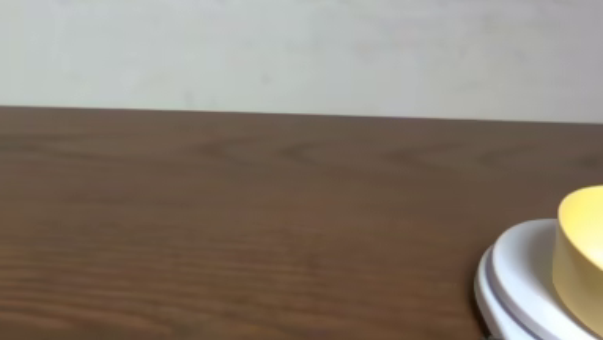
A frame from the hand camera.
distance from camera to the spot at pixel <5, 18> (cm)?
The z-distance from the camera to the spot at pixel <5, 18> is 52.9cm.

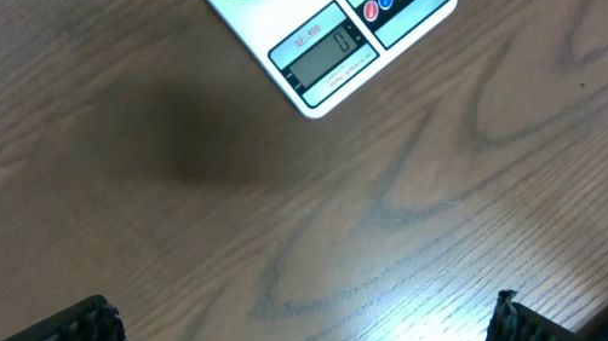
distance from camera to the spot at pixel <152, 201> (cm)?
The z-distance from the camera to the spot at pixel <152, 201> is 31.0cm.

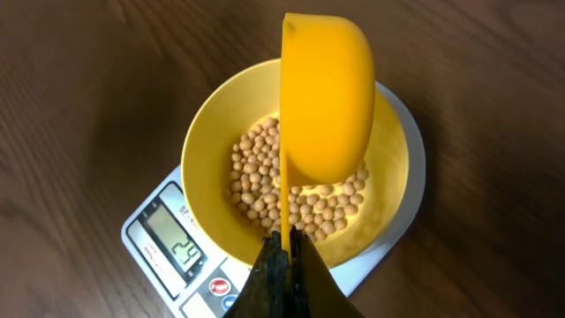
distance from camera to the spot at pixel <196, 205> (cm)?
The z-distance from the camera to the spot at pixel <196, 205> is 15.1cm.

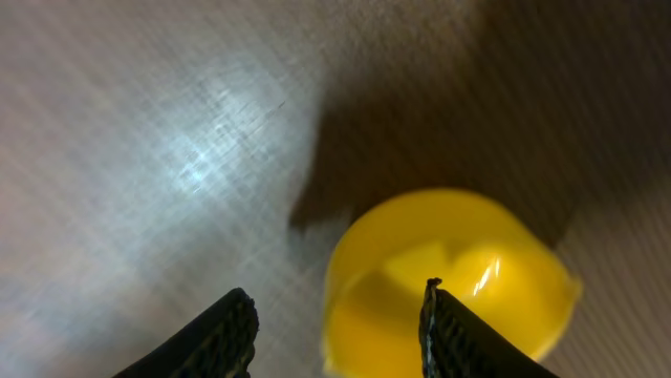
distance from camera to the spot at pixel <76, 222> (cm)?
The z-distance from the camera to the spot at pixel <76, 222> is 11.7cm.

